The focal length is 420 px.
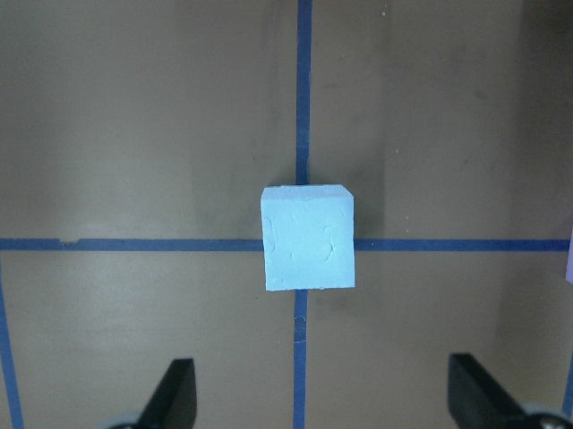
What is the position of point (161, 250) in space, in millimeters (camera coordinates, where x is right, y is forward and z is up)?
(-100, 327, -28)

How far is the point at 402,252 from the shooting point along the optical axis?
33.0cm

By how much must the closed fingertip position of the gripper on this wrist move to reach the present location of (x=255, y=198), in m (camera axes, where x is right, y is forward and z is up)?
(-0.037, 0.159, 0.070)

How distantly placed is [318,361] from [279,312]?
0.06 meters

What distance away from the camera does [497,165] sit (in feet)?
1.03

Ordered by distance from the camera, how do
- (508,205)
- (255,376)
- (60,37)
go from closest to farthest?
(60,37)
(508,205)
(255,376)

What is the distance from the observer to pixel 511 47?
0.974ft

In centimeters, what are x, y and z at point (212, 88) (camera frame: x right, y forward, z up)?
(-5.5, 30.1, 9.1)

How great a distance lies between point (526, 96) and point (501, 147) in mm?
40

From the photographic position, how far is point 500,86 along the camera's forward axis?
0.30 metres

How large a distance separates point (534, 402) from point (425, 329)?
4.88 inches

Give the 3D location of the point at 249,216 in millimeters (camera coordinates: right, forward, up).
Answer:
(-30, 322, -2)

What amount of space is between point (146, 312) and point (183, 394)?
0.23 m

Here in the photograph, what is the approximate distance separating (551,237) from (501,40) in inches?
6.15

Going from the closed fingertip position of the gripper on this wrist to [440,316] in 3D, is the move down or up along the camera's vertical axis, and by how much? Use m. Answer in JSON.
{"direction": "down", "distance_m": 0.027}

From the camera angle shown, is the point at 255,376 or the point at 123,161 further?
the point at 255,376

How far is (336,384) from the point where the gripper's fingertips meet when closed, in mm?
216

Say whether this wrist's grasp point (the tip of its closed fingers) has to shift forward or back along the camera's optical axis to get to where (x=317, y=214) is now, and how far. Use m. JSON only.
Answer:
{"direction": "forward", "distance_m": 0.102}

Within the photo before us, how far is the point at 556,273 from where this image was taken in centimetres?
33.5

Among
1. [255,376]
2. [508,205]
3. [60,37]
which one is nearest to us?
[60,37]

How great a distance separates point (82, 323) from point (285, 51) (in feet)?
0.88

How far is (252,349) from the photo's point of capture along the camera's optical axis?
34.7 centimetres

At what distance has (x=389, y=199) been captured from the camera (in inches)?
12.61

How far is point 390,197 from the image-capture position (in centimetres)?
32.0

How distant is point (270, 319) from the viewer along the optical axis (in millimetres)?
341

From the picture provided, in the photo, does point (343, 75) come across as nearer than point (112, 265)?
Yes

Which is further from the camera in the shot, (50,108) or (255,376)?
(255,376)
